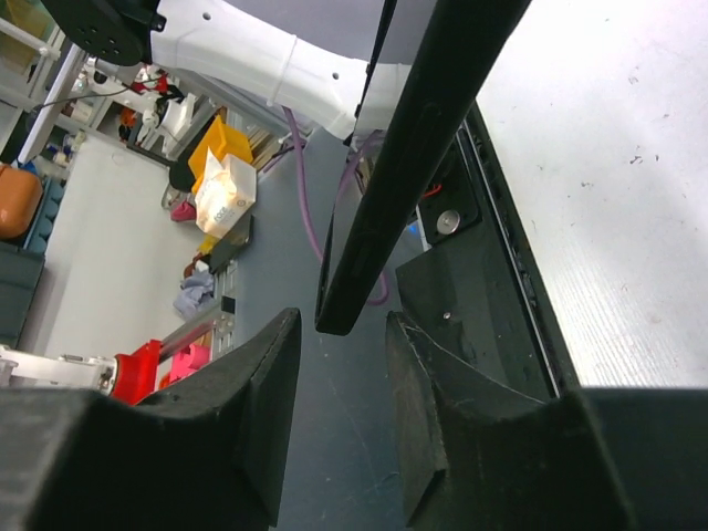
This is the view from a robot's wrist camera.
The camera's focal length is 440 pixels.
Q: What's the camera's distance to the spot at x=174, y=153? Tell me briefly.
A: About 1370 millimeters from the camera.
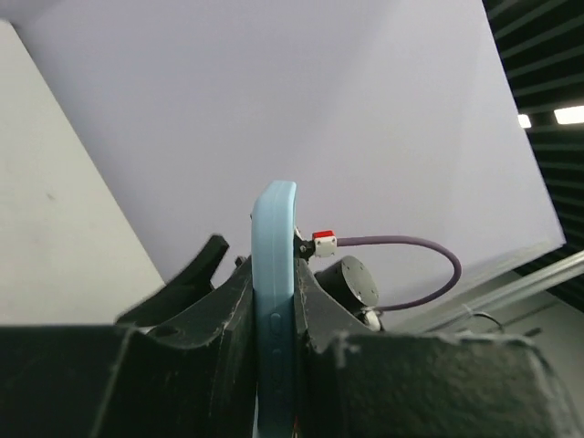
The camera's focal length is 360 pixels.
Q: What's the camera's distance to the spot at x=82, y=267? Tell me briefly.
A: About 604 millimeters from the camera.
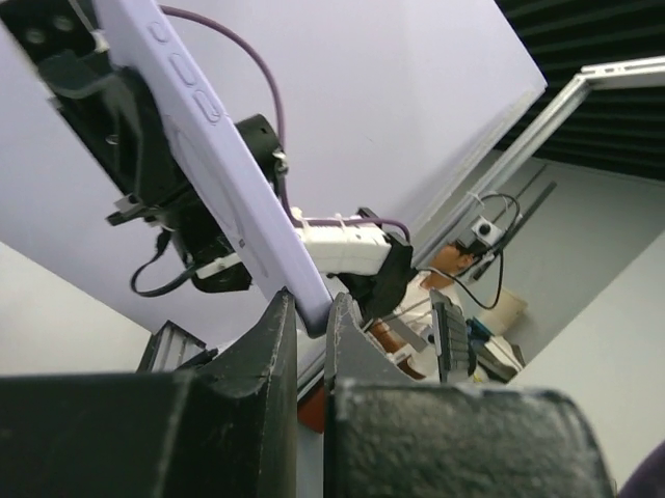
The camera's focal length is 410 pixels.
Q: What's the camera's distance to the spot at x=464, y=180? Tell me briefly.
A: About 926 millimeters from the camera.
